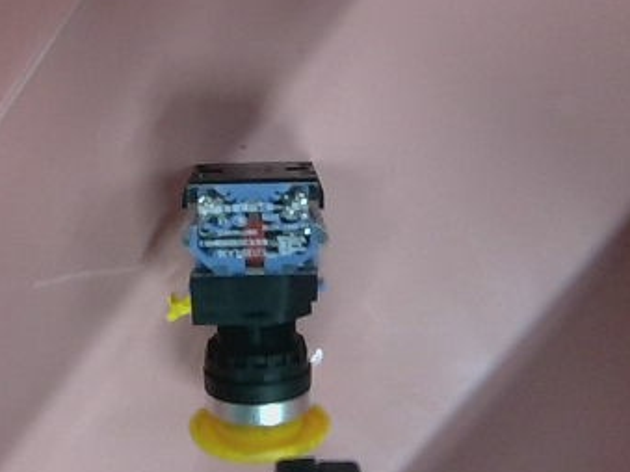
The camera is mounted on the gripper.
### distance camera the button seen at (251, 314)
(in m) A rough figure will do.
Depth: 0.22 meters.

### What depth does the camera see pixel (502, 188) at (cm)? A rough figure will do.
I'd estimate 25 centimeters.

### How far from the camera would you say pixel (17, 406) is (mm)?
It's about 255 millimeters away.

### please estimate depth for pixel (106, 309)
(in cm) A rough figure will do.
It's roughly 25 centimeters from the lens.

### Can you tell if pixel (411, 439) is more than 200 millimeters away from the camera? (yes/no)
Yes

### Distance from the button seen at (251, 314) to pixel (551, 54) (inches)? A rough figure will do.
That's roughly 4 inches.

